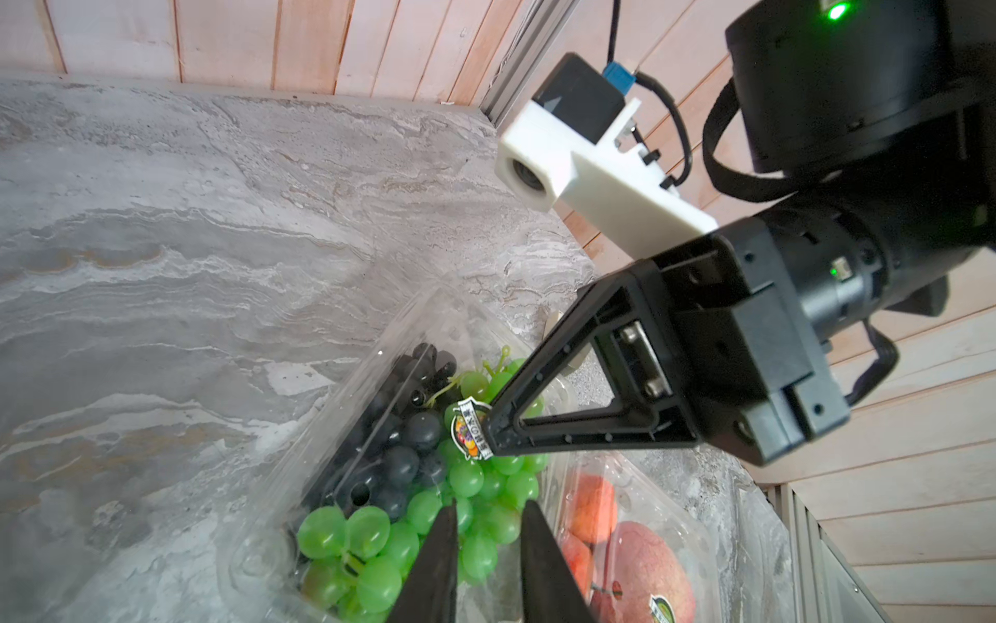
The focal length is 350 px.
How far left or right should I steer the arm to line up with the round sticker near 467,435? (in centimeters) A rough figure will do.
1 cm left

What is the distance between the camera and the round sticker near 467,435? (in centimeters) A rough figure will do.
15 cm

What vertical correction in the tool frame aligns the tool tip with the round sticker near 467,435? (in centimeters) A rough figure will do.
2 cm down

